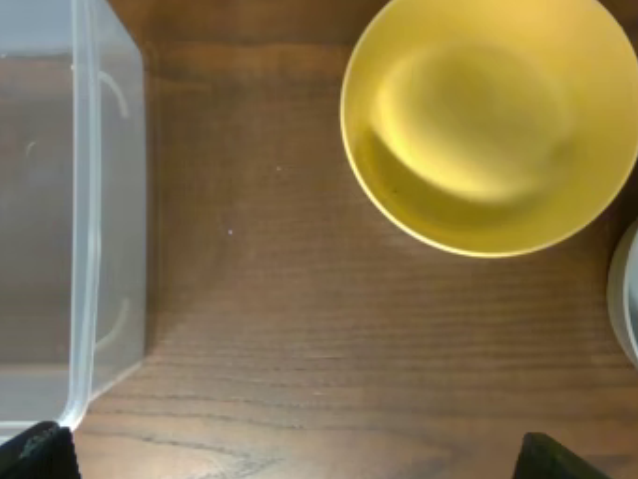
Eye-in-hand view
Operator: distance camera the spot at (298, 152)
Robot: It's roughly 29.4 centimeters from the lens.
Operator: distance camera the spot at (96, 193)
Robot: It's roughly 20.4 centimeters from the lens.
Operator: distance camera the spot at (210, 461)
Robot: It's roughly 28.5 centimeters from the lens.
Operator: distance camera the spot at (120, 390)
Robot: It's roughly 28.9 centimeters from the lens.
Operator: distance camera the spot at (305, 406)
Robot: It's roughly 28.6 centimeters from the lens.
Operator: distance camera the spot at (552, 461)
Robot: It's roughly 8.3 centimeters from the lens.
